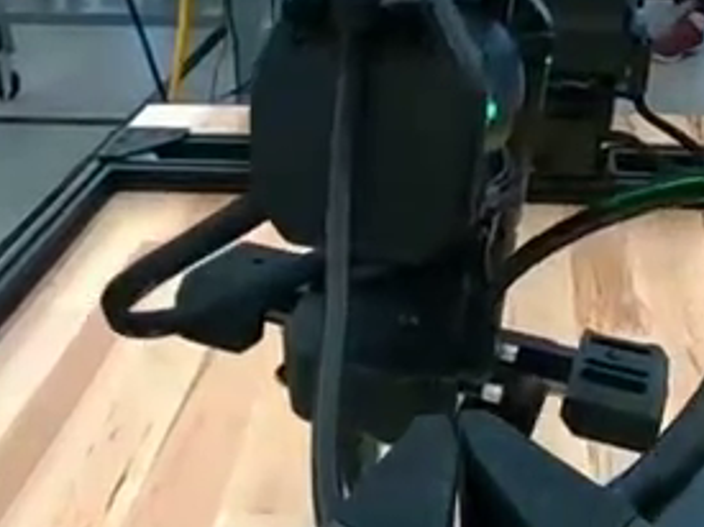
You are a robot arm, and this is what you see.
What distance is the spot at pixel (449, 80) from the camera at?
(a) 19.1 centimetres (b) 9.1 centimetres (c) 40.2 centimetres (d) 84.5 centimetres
(a) 19.1 centimetres
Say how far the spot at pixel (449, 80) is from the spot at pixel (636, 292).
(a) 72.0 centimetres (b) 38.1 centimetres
(b) 38.1 centimetres
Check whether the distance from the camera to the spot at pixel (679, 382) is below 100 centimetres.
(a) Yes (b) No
(a) Yes
